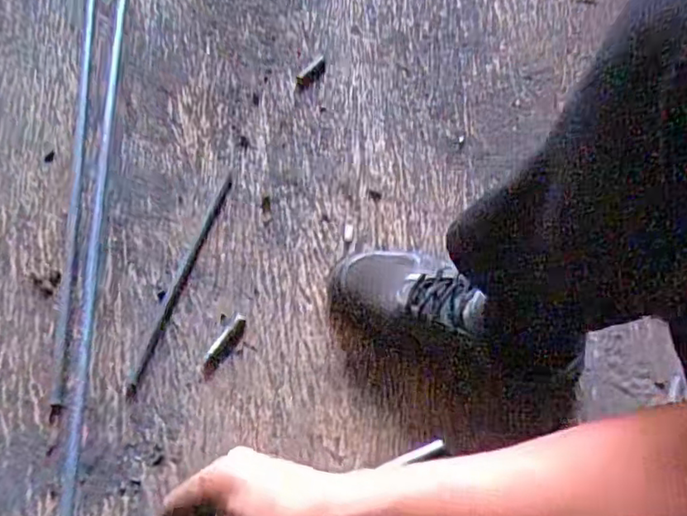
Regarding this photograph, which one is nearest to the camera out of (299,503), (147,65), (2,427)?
(299,503)

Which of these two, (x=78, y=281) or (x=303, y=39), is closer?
(x=78, y=281)

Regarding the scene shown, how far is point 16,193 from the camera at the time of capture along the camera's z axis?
2.344ft

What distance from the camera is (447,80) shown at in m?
0.777

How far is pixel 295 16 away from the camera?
2.673ft

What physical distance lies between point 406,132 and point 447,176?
86 mm

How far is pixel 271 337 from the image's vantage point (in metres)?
0.651

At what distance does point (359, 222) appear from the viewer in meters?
0.701

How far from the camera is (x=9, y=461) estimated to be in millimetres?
605

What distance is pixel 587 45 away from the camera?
77.9cm

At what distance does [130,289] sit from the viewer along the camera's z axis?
66.8cm

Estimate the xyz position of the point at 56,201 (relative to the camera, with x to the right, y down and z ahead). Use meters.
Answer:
(-0.355, -0.070, 0.706)

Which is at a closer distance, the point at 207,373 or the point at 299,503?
the point at 299,503

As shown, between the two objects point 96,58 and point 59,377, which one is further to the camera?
point 96,58

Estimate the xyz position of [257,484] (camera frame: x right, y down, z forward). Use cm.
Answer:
(-5.4, 14.2, 35.8)

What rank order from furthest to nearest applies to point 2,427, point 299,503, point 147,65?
1. point 147,65
2. point 2,427
3. point 299,503

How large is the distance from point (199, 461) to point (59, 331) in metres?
0.221

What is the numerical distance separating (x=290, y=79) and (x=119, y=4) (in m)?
0.270

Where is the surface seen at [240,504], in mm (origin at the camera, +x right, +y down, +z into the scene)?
(-62, 150, 347)

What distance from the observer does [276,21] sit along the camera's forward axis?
0.813 meters

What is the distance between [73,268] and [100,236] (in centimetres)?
4.8

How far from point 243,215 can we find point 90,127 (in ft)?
0.792

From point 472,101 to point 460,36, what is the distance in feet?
0.336
